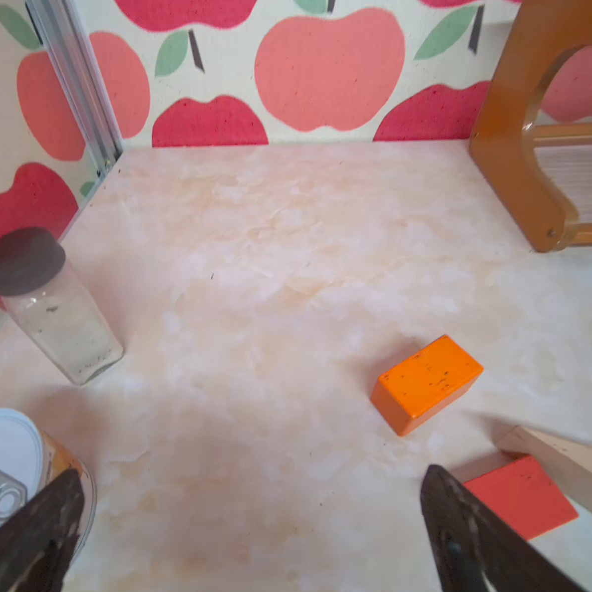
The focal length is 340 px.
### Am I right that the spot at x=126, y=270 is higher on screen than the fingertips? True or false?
true

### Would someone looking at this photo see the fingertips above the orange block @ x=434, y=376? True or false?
false

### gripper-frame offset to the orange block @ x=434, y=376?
4.5 inches to the right, 1.8 inches down, 3.8 inches forward

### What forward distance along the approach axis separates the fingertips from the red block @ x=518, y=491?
roughly 2.0 inches

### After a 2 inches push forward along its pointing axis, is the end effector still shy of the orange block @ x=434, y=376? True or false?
true

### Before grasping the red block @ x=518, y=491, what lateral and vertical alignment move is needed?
5.6 inches to the right, 3.1 inches down

